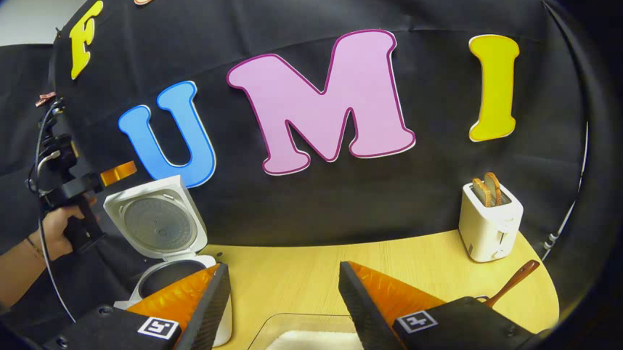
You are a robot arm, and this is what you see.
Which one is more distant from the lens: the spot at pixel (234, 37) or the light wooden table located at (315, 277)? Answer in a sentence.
I'd go with the light wooden table located at (315, 277).
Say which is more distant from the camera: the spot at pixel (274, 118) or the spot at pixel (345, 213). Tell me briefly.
The spot at pixel (345, 213), I'd say.
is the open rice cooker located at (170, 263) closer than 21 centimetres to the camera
No
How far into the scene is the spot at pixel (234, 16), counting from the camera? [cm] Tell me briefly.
Roughly 36.4 centimetres.
